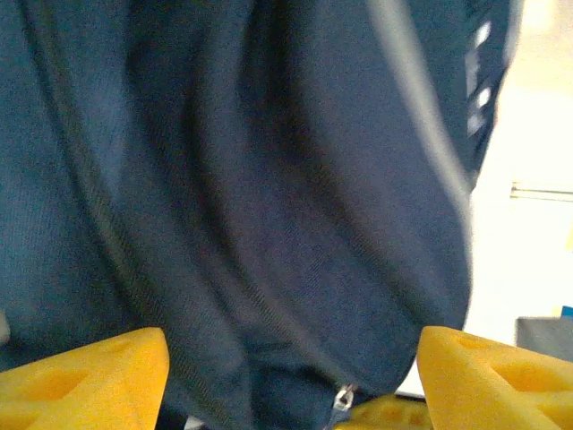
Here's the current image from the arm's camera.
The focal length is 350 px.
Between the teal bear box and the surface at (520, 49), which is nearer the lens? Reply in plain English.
I can't spot any teal bear box.

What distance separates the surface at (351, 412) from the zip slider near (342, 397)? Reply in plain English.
About 1.7 centimeters.

